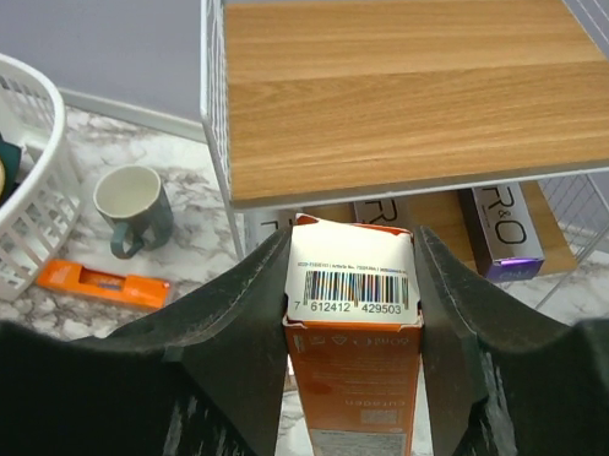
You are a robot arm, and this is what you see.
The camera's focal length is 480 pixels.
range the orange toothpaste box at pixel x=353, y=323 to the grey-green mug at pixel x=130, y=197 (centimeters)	60.5
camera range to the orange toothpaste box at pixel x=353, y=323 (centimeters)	11.6
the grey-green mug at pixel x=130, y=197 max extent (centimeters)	11.6
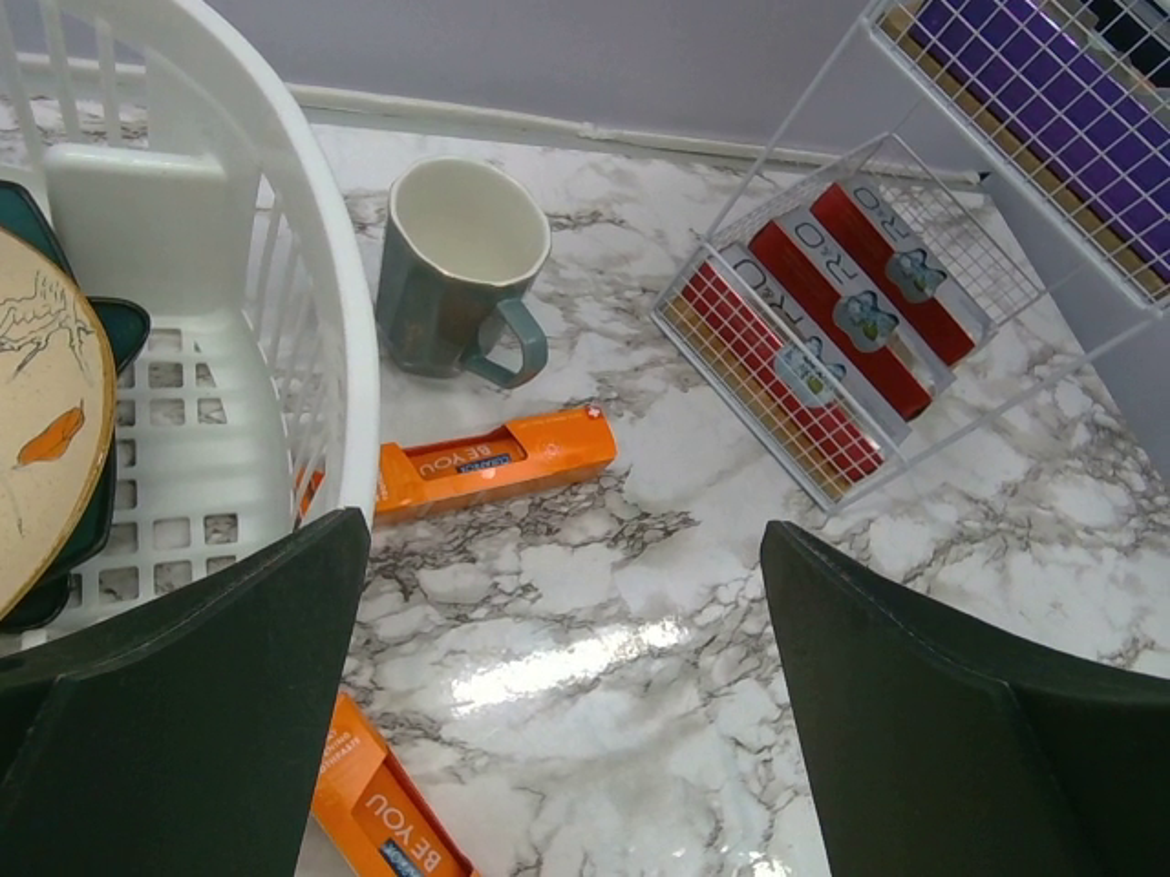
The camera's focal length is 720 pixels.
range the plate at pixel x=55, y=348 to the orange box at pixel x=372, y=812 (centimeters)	23.4
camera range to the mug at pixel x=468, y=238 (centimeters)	37.8
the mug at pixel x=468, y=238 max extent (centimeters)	11.5
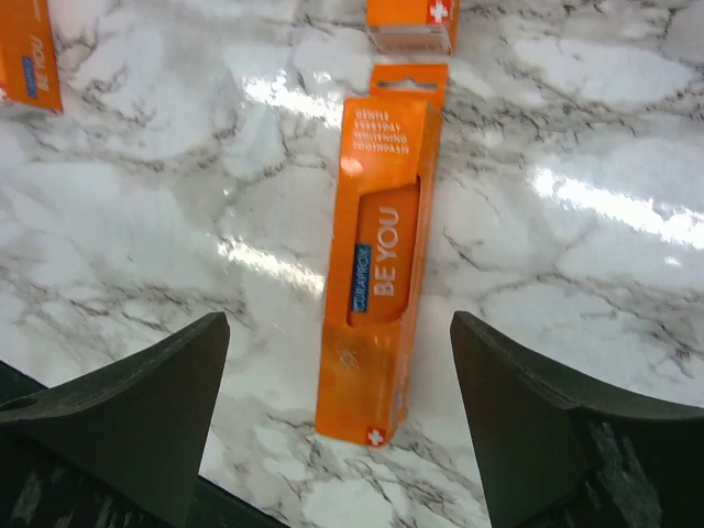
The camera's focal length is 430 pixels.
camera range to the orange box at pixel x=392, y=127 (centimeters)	18.6
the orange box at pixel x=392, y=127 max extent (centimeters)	18.2
